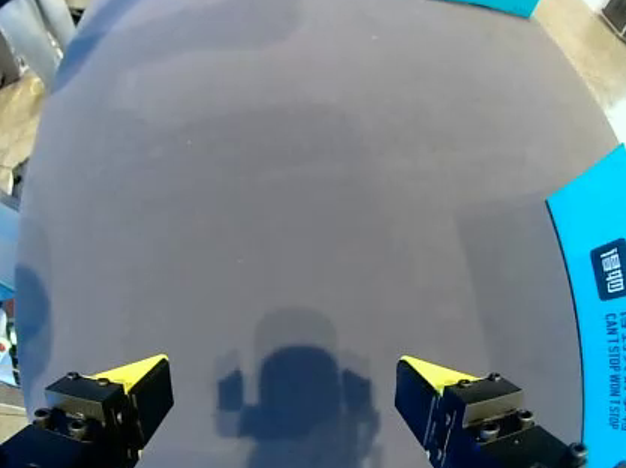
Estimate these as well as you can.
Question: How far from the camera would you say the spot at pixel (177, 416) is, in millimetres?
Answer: 224

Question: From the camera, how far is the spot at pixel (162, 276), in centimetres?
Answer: 26.2

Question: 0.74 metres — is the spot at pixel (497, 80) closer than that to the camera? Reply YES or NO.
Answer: YES

